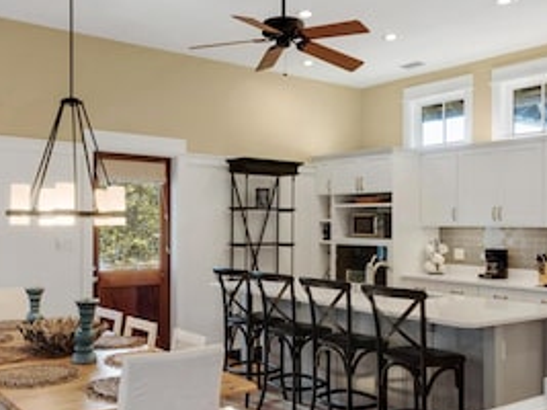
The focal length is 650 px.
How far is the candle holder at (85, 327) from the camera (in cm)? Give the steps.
Edge pixels: (87, 298), (84, 364)
True size ≈ 32.5 cm
Size in pixels = √((87 - 84)² + (364 - 298)²) = 66 px
Distance from the camera = focal length × true size / size in pixels = 650 × 32.5 / 66 = 320.1 cm
